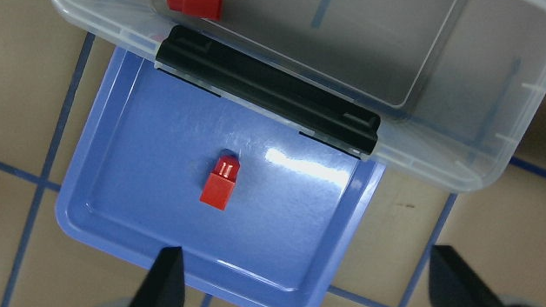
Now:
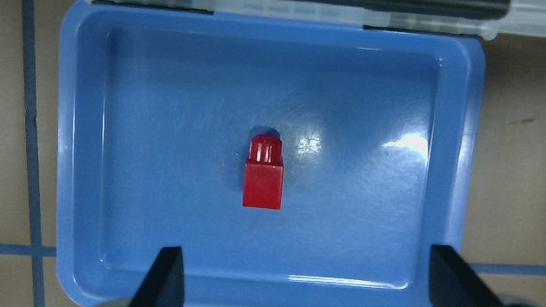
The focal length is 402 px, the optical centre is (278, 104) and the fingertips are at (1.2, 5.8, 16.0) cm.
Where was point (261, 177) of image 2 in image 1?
[217, 185]
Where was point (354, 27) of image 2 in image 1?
[294, 130]
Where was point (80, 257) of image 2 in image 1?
[74, 199]
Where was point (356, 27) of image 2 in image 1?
[295, 130]
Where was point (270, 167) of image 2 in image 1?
[226, 180]
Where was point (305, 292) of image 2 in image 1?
[222, 273]
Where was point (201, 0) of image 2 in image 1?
[216, 89]
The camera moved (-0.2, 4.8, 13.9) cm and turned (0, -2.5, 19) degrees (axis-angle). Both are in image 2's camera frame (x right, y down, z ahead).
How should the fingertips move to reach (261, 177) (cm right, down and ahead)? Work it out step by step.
Match in image 1: (217, 185)
Lens distortion: small
Without the rotation = (217, 185) rotated by (0, 2.5, -19) degrees = (264, 197)
Shift in y = 197 − 177 = 20 px
Pixels from centre = 197 − 104 = 93 px
Depth = (focal length × move down − pixels from centre × move ahead) ÷ shift = (402 × 4.8 − 93 × 13.9) ÷ 20 = (1929.6 − 1292.7) ÷ 20 = 636.9 ÷ 20 = 31.8 cm
Right of the camera = (x − centre x) × depth ÷ focal length = (261 − 278) × 31.8 ÷ 402 = -1.3 cm
Down from the camera = (y − centre y) × depth ÷ focal length = (177 − 104) × 31.8 ÷ 402 = 5.8 cm
Offset = (right, down, depth) − fingertips = (-1.3, 5.8, 31.8) − (1.2, 5.8, 16.0) = (-2.5, 0.0, 15.8) cm
Is that point where the fingertips would close? no
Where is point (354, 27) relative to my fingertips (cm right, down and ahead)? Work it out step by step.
Match in image 1: (294, 130)
Lens distortion: small
Without the rotation = (294, 130) rotated by (0, 2.5, -19) degrees = (319, 121)
Shift in y = 121 − 27 = 94 px
Pixels from centre = 121 − 104 = 17 px
Depth = (focal length × move down − pixels from centre × move ahead) ÷ shift = (402 × 4.8 − 17 × 13.9) ÷ 94 = (1929.6 − 236.3) ÷ 94 = 1693.3 ÷ 94 = 18.0 cm
Right of the camera = (x − centre x) × depth ÷ focal length = (354 − 278) × 18.0 ÷ 402 = 3.4 cm
Down from the camera = (y − centre y) × depth ÷ focal length = (27 − 104) × 18.0 ÷ 402 = -3.4 cm
Offset = (right, down, depth) − fingertips = (3.4, -3.4, 18.0) − (1.2, 5.8, 16.0) = (2.2, -9.2, 2.0) cm
Is that point where the fingertips would close? no
